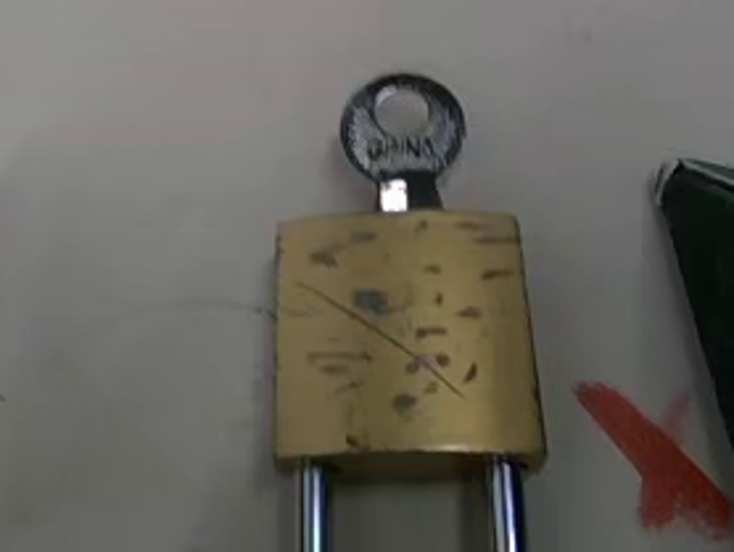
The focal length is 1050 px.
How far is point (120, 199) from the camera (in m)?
0.106
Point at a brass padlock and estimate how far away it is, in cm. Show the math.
Position in the image: (405, 312)
Edge pixels: (278, 403), (534, 371)
Apparent size = sqrt((534 - 278)^2 + (403 - 371)^2) = 258 px
Physical size: about 2.2 cm
Depth = focal length * physical size / apparent size = 1050 * 2.2 / 258 = 9.0 cm
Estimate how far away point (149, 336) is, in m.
0.099
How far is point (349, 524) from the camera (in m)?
0.089
